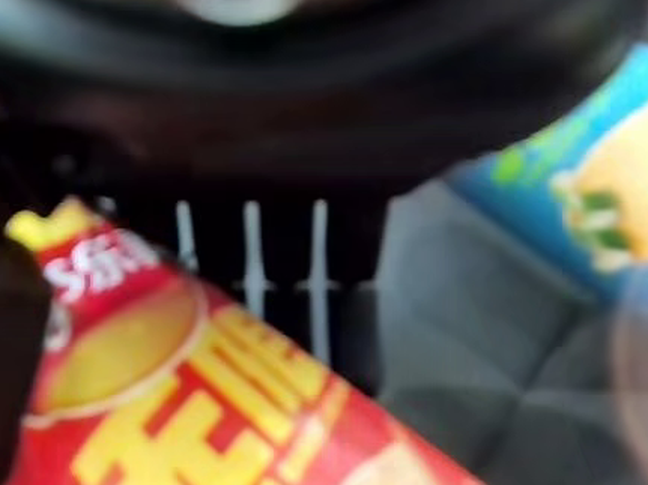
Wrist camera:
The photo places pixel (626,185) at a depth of 16.2 centimetres.
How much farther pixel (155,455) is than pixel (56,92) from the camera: 2.3 centimetres.
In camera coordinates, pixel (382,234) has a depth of 11.6 centimetres.
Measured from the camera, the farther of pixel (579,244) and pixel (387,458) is pixel (579,244).
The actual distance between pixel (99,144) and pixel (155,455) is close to 5.1 centimetres.
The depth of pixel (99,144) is 5.9 centimetres.
